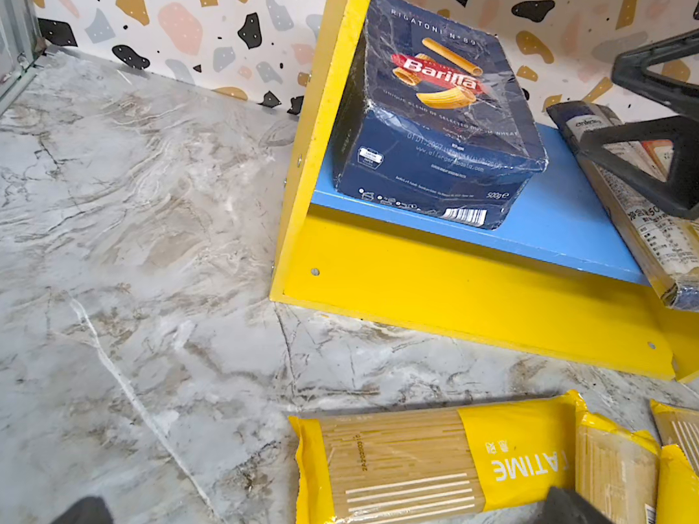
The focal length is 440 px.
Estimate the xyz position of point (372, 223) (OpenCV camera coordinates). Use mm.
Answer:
(27, -42, 527)

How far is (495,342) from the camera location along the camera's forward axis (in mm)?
486

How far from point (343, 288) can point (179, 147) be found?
0.262 metres

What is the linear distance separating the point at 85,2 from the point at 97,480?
21.48 inches

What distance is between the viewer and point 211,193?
1.620ft

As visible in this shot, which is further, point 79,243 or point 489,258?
point 489,258

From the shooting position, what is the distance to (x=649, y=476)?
37.4cm

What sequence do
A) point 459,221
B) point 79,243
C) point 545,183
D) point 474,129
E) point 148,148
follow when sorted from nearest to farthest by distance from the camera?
point 474,129 → point 459,221 → point 79,243 → point 545,183 → point 148,148

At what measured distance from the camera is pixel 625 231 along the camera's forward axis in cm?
41.5

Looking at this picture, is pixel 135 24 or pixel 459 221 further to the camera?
pixel 135 24

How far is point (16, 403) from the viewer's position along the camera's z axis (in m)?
0.311

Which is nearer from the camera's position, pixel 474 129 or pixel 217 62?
pixel 474 129

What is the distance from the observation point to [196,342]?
0.382 m

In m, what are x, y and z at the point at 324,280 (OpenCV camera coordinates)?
(-0.027, 0.019, 0.454)

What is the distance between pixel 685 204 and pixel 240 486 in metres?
0.367

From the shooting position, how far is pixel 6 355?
0.328 metres

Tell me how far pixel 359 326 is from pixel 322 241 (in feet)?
0.324

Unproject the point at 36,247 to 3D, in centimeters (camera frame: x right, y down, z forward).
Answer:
(-28.9, -1.2, 39.0)

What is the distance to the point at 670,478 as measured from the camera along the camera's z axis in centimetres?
37.1

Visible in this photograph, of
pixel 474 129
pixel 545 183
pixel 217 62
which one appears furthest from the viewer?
pixel 217 62

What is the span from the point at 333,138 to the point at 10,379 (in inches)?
11.90

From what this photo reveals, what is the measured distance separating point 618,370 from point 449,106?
0.376 m

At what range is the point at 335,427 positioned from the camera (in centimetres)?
35.4
